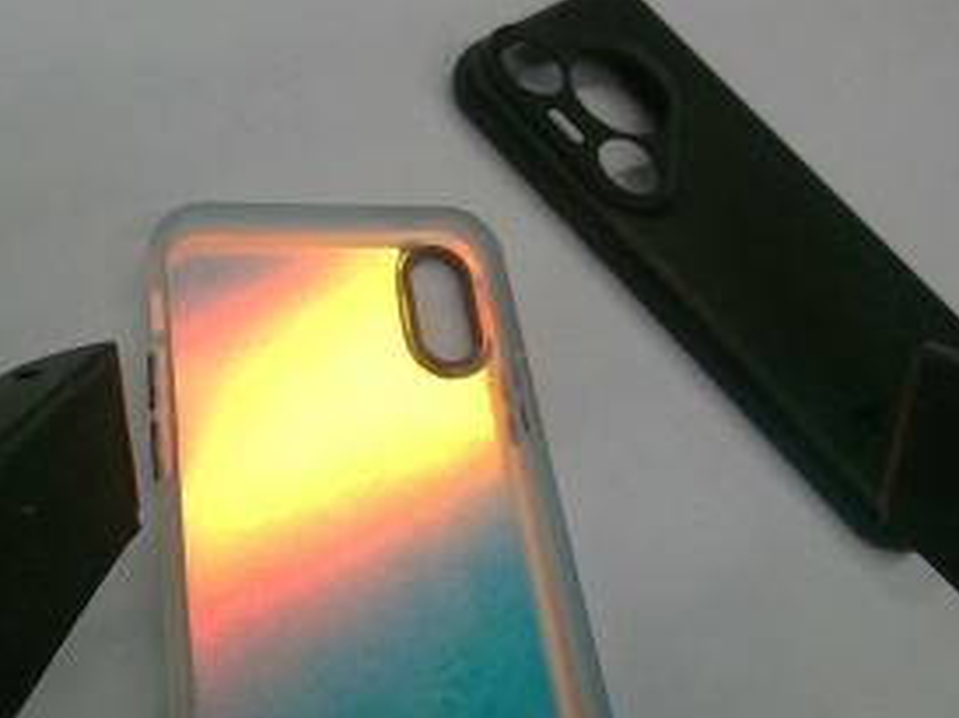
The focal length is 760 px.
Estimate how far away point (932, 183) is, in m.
0.250
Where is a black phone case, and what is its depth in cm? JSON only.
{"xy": [750, 260], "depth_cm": 19.3}
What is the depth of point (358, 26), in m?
0.198
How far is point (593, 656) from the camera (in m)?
0.148
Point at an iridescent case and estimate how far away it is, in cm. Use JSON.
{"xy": [383, 639], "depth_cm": 13.7}
